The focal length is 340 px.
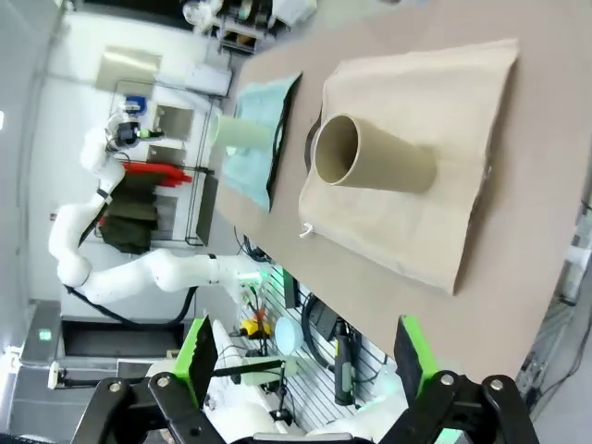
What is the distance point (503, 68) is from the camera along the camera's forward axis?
336mm

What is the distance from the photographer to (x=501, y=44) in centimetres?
34.4

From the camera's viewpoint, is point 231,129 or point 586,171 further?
point 231,129

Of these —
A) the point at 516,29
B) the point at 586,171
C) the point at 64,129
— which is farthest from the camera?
the point at 64,129

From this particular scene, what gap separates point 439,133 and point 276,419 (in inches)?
37.02

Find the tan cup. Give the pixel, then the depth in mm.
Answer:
[370, 165], 368 mm

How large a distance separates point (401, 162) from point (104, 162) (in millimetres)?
933

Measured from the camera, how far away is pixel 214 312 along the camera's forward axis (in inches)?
153.42

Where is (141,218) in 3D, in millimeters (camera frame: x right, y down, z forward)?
(-1969, -137, 3865)

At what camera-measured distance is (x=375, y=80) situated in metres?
0.547

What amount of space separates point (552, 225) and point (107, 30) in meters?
4.720

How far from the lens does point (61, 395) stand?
2.460 meters

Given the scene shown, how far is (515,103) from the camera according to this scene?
337 mm

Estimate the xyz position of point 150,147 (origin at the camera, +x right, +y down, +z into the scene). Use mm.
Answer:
(-1928, -1058, 3939)

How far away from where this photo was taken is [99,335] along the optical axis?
449.0 centimetres

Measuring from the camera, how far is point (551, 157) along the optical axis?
0.300 m

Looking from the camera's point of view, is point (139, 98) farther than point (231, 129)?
Yes

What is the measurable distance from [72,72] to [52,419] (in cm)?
389.9
